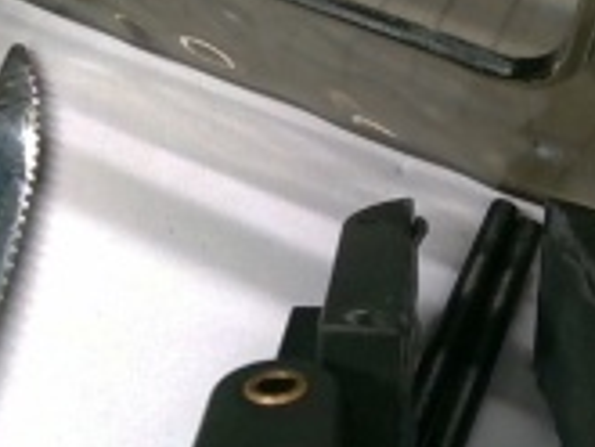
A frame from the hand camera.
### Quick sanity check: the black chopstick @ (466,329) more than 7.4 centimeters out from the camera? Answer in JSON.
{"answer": true}

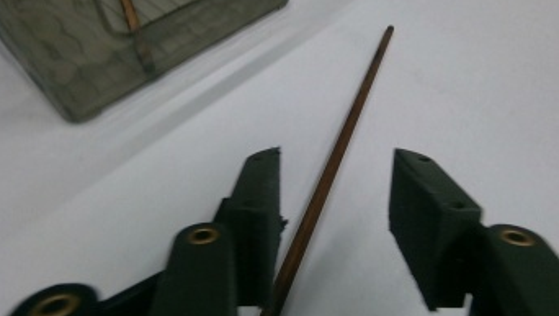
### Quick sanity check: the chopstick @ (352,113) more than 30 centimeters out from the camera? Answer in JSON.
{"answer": false}

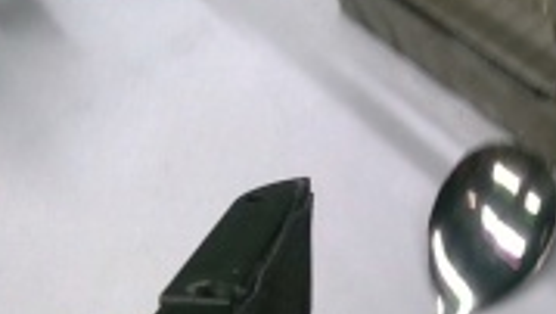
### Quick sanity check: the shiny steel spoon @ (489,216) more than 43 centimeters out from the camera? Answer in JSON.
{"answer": false}

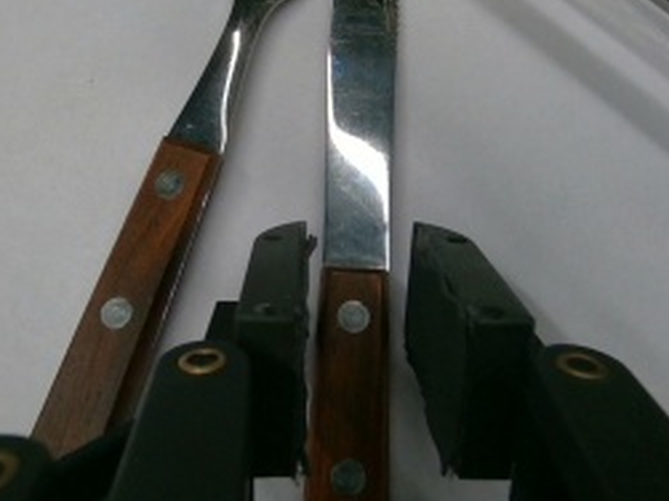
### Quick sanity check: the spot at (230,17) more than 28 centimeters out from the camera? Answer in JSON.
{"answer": false}

